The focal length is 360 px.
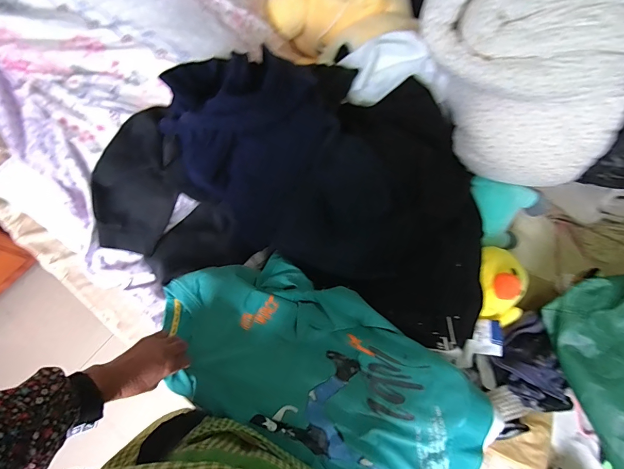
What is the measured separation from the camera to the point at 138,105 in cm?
70.7

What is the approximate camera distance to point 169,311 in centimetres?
66.2

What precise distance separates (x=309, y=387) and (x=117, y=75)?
724 millimetres

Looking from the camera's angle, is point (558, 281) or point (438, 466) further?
point (558, 281)

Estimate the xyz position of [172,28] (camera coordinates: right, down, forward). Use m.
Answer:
(-0.270, -0.397, 0.691)

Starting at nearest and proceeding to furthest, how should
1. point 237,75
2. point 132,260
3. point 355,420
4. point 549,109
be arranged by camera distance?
point 237,75, point 549,109, point 355,420, point 132,260

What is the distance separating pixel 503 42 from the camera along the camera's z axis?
0.566 m

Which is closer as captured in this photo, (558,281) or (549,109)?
(549,109)

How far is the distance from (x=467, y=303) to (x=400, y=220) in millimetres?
182

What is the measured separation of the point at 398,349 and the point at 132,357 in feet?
1.401

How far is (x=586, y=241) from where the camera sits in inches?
31.87

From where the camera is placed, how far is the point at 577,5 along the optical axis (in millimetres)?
524

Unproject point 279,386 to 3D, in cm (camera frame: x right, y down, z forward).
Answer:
(-6.5, 30.0, 69.2)

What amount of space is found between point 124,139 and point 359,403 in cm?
67.0

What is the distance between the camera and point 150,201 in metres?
0.724

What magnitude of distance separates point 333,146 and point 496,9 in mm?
319

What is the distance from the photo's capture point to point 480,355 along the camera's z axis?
682mm

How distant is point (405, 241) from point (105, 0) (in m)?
0.731

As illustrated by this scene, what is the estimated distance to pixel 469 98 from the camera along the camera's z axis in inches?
25.77

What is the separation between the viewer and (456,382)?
61.3cm

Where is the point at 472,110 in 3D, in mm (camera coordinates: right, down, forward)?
(289, -224, 654)

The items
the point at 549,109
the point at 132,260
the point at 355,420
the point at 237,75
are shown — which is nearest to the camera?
the point at 237,75

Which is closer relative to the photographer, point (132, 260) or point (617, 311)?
point (617, 311)
